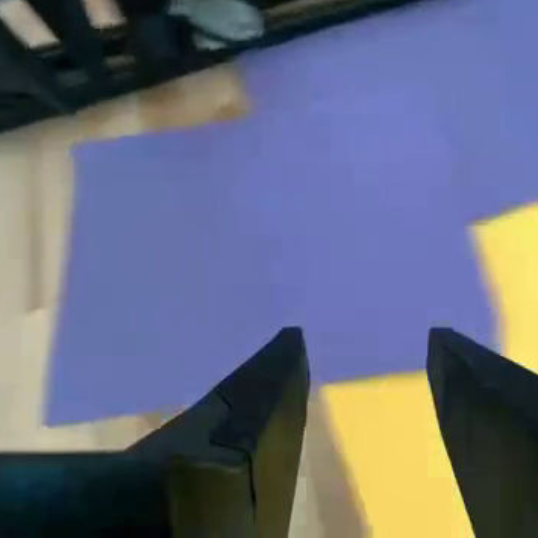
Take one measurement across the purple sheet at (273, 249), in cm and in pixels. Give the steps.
Physical size ≈ 29.8 cm
Opposite edges: (67, 282), (461, 220)
Apparent size = √((461 − 67)² + (282 − 220)²) = 399 px
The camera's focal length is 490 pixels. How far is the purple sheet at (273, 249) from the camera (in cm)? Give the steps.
Depth = focal length × physical size ÷ apparent size = 490 × 29.8 ÷ 399 = 36.6 cm
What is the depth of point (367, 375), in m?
0.315
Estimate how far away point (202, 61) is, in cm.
45.1
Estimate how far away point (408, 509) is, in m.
0.280
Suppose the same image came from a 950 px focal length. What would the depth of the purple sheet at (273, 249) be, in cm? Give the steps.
Depth = focal length × physical size ÷ apparent size = 950 × 29.8 ÷ 399 = 71.0 cm
